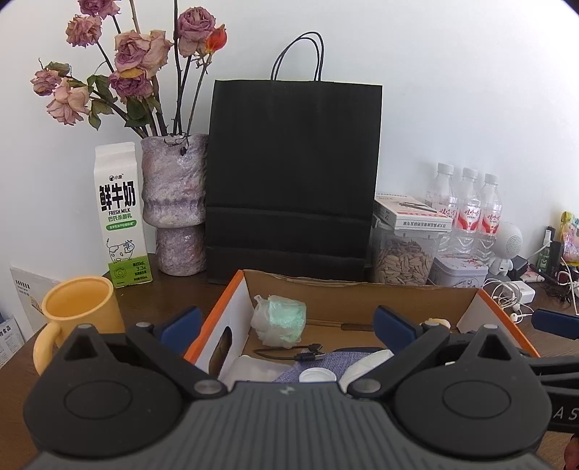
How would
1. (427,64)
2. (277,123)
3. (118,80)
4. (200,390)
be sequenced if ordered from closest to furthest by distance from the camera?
(200,390) → (118,80) → (277,123) → (427,64)

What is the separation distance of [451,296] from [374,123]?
0.261m

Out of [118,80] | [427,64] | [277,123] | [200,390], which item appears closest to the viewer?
[200,390]

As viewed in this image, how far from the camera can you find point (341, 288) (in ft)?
1.057

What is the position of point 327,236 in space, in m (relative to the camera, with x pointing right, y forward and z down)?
(0.060, 0.408, -0.008)

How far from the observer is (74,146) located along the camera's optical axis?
1.605 feet

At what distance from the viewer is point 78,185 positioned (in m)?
0.521

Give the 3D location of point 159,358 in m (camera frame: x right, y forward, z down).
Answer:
(-0.039, 0.069, 0.035)

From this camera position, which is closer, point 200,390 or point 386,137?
point 200,390

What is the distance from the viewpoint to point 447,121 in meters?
0.431

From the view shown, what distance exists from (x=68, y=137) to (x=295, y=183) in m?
0.610

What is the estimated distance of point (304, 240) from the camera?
0.414 metres

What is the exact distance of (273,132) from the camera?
1.213 ft

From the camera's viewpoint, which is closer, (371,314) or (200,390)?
(200,390)

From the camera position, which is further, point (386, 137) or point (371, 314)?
point (386, 137)

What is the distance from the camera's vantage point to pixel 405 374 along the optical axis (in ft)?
0.204

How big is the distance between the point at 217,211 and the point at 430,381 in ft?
1.282

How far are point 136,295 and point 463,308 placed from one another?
494 millimetres

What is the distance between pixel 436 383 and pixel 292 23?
1.850 feet

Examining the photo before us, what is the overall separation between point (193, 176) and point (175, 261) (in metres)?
0.150

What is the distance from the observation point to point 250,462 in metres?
0.036

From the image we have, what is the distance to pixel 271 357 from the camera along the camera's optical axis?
279 mm

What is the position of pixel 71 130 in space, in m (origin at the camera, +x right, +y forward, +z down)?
(-0.549, 0.476, -0.281)
